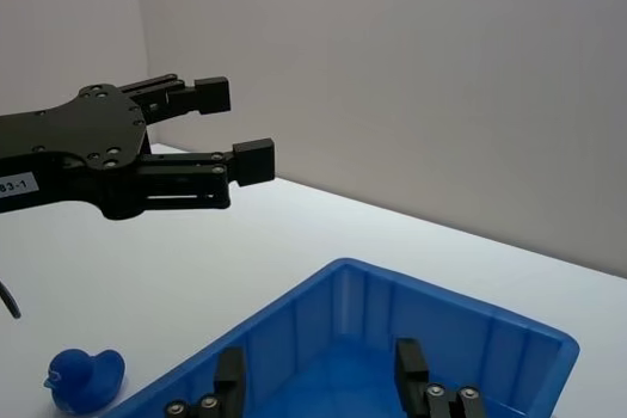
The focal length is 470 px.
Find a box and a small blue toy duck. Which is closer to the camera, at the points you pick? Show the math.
Box: at (344, 276), depth ~ 38.0 cm
Small blue toy duck: at (85, 376), depth ~ 33.9 cm
Compare the depths: 33.9 < 38.0
Closer: small blue toy duck
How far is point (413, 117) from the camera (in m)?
0.587
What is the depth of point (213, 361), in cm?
29.1
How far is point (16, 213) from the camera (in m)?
0.669
